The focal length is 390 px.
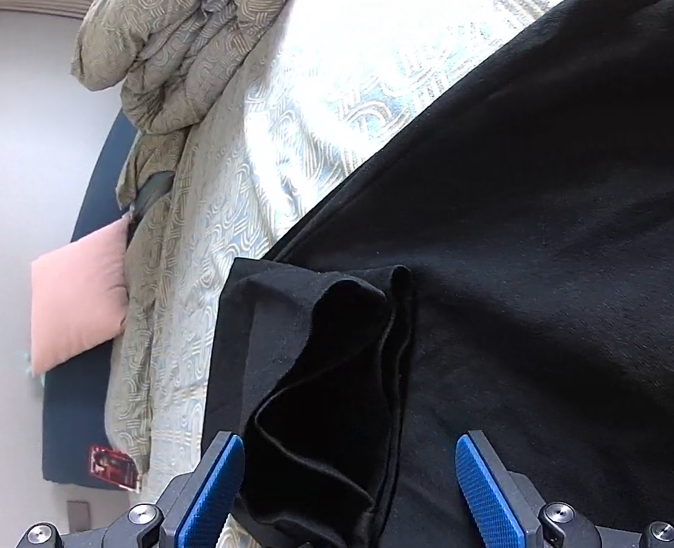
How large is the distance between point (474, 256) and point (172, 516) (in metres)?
0.118

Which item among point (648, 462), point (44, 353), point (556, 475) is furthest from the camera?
point (44, 353)

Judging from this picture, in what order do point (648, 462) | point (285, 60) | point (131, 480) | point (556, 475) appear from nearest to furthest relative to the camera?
1. point (648, 462)
2. point (556, 475)
3. point (285, 60)
4. point (131, 480)

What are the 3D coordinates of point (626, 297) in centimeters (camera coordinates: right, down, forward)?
(7.2, 0.3, 7.6)

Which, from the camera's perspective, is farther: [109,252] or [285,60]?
[109,252]

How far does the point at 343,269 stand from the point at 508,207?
0.310ft

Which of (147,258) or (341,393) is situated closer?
(341,393)

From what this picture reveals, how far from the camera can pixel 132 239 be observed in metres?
0.954

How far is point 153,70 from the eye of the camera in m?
0.750

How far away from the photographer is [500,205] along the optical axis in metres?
0.120

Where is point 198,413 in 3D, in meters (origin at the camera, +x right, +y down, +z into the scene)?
(-0.159, 0.153, 0.394)

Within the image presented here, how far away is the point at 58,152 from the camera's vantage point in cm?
121.8

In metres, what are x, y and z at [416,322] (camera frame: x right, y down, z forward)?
(0.031, 0.018, 0.145)

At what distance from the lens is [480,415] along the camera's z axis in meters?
0.111

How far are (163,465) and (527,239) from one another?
0.624 m

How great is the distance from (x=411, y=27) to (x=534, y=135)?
15.9 centimetres

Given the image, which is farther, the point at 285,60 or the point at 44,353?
the point at 44,353

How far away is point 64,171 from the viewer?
1217 mm

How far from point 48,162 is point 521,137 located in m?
1.682

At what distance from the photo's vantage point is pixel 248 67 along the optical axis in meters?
0.622

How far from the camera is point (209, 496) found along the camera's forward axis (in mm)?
78

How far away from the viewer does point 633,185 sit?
0.260 feet

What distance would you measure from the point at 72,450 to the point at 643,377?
1.283 meters
